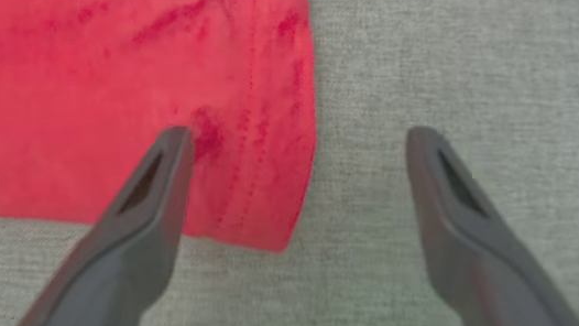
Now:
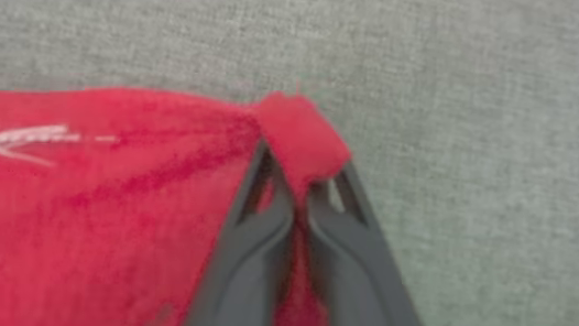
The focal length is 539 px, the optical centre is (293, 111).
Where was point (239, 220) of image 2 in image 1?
on the gripper
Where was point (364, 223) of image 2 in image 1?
on the gripper
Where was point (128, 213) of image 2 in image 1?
out of view
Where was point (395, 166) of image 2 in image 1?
out of view
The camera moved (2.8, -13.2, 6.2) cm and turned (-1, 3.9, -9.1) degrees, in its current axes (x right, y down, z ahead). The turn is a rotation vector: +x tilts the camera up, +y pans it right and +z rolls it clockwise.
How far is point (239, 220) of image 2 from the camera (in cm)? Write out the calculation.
In image 1: it moves with the camera, so can't triangulate
Depth ≈ 8.1 cm
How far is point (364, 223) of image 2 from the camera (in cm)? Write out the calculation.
In image 1: it moves with the camera, so can't triangulate
Depth ≈ 8.1 cm
